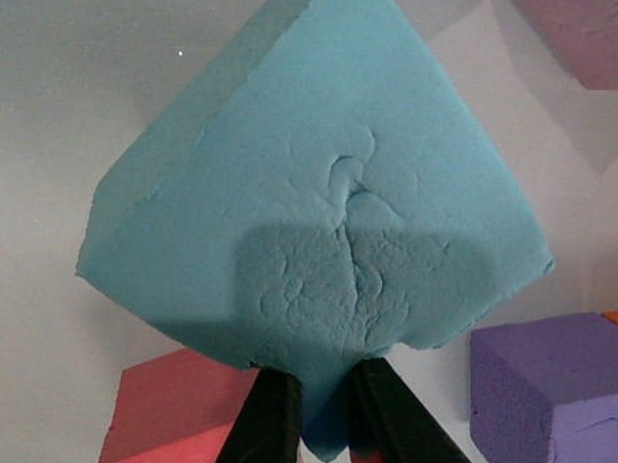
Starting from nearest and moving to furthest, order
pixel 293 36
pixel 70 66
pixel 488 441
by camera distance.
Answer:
1. pixel 293 36
2. pixel 70 66
3. pixel 488 441

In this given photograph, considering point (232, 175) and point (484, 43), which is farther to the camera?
point (484, 43)

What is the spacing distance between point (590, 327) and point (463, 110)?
191mm

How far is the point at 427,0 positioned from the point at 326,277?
15.4 cm

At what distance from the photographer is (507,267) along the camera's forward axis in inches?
3.54

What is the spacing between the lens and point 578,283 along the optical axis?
24.6cm

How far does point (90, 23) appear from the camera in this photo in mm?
177

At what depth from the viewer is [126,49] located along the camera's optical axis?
18.2 cm

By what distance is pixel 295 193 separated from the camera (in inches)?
3.21

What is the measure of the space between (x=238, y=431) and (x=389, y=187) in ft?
0.140

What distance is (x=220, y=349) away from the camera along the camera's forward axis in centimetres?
8.6

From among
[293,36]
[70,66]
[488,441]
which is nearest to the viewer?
[293,36]

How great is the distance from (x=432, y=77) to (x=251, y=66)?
1.07 inches

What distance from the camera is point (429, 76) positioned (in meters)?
0.081

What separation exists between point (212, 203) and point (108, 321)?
0.484 ft

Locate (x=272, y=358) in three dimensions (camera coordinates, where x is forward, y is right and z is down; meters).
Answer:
(0.088, -0.006, 0.021)

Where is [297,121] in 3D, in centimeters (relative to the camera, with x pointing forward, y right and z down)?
(7.9, -0.2, -1.6)

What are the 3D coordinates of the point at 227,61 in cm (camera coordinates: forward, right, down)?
(8.8, -1.4, -2.8)

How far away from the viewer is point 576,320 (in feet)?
0.800

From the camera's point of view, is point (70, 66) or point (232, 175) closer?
point (232, 175)

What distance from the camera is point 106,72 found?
182mm

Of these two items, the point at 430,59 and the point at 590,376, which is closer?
the point at 430,59

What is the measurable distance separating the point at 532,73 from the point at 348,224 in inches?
6.59
